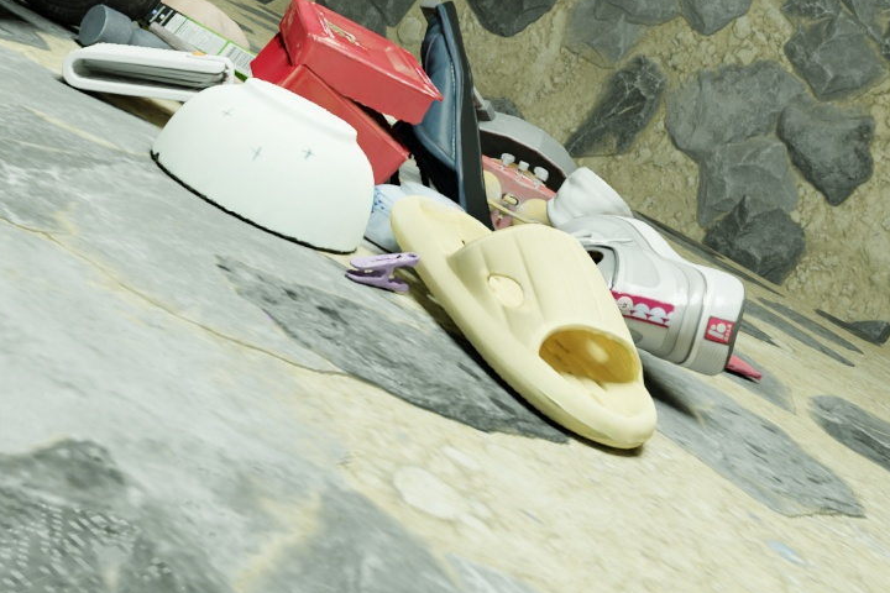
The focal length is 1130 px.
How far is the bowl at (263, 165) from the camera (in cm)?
76.0
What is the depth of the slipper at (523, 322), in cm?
70.5
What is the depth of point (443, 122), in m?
0.949
